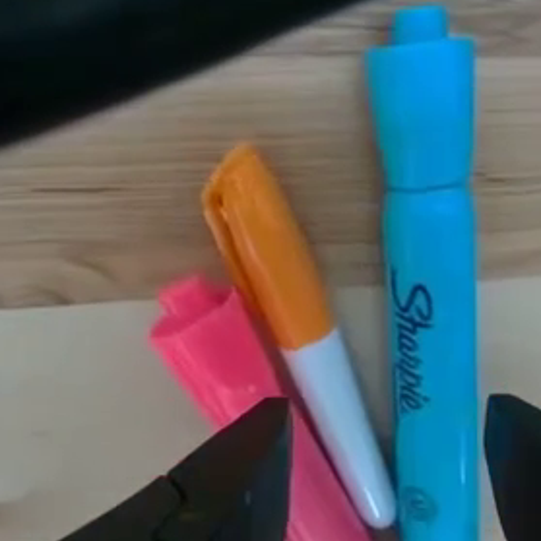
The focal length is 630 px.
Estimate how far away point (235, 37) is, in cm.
10.9
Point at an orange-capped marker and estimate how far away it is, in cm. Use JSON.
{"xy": [249, 216], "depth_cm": 11.1}
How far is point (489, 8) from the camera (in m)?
0.113
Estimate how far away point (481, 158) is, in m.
0.123
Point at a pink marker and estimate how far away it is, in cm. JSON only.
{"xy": [206, 342], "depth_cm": 11.3}
